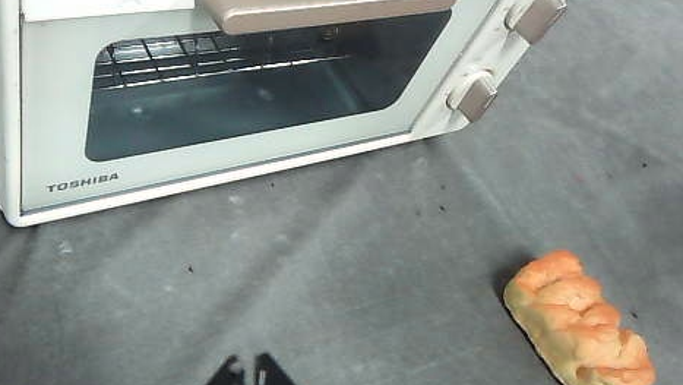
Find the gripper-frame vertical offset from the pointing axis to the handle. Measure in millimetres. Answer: 57 mm up.
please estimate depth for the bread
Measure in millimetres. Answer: Roughly 416 mm.
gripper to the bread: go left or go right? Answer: Right.
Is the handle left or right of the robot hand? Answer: Right.
